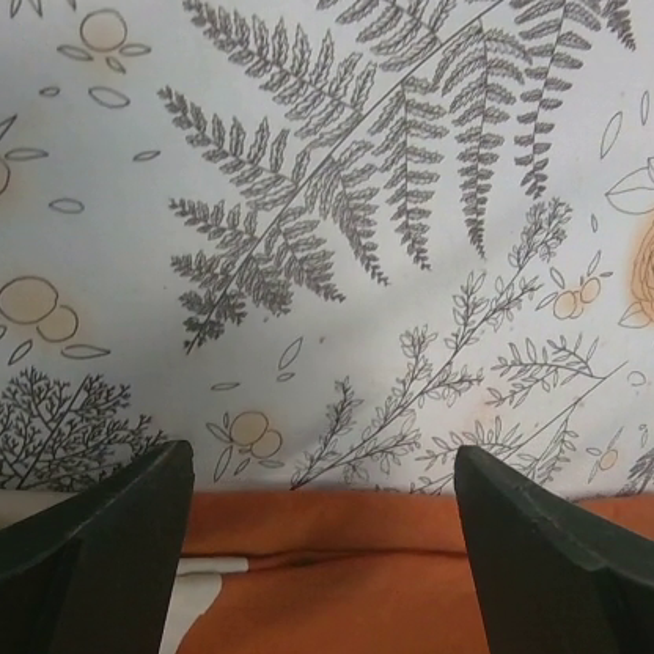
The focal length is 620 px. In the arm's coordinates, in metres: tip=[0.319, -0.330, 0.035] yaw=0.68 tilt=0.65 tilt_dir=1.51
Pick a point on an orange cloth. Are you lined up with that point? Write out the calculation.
Orange cloth: pixel (348, 629)
Spot straight below the gripper: (292, 428)
Offset right in the picture ~ 0.014 m
Offset up in the picture ~ -0.072 m
Picture right, in the arm's axes = (cos(yaw), sin(yaw)) = (cos(0.68), sin(0.68)) = (0.778, 0.629)
Picture up, in the arm's axes = (-sin(yaw), cos(yaw)) = (-0.629, 0.778)
Move = offset right * picture right + offset up * picture up = 0.014 * (0.778, 0.629) + (-0.072) * (-0.629, 0.778) = (0.056, -0.047) m
Goal = tip + move = (0.319, -0.330) + (0.056, -0.047) = (0.375, -0.377) m
Length of the move = sqrt(0.056**2 + (-0.047)**2) = 0.073 m
Lined up (within 0.02 m)? 0.073 >= 0.02, so no
